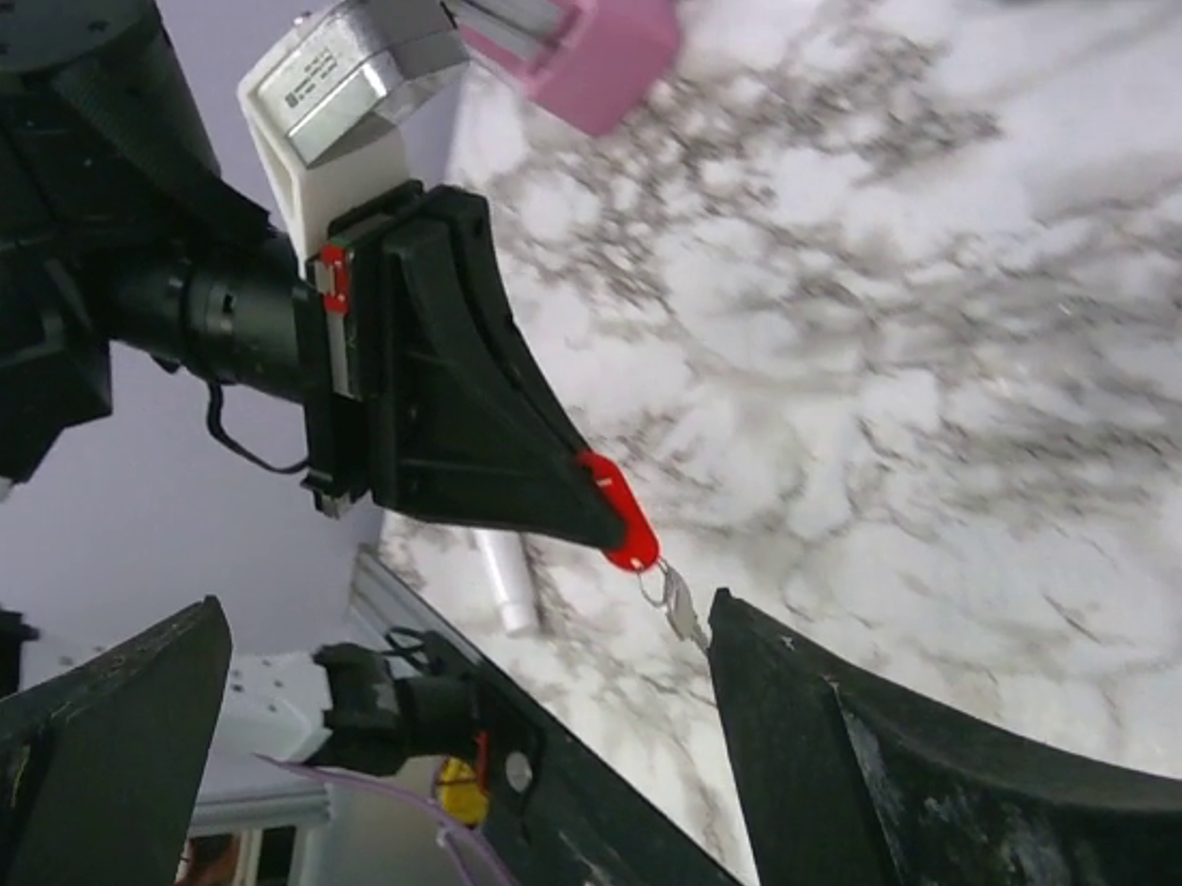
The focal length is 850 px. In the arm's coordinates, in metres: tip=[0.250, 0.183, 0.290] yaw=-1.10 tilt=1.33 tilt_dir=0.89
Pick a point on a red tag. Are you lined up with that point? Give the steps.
Red tag: at (640, 550)
Going straight down, the gripper lands at: (1168, 641)
Error right in the image: about -0.087 m
Error up in the image: about 0.032 m
Image right, in the arm's axes = (cos(yaw), sin(yaw)) = (cos(-1.10), sin(-1.10)) = (0.454, -0.891)
Image up, in the arm's axes = (-sin(yaw), cos(yaw)) = (0.891, 0.454)
Move = error right * image right + error up * image up = -0.087 * (0.454, -0.891) + 0.032 * (0.891, 0.454) = (-0.011, 0.092) m
New position = tip + move = (0.250, 0.183) + (-0.011, 0.092) = (0.239, 0.275) m
Distance to move = sqrt((-0.011)^2 + 0.092^2) = 0.093 m
Lined up (within 0.02 m)? 0.093 >= 0.02, so no
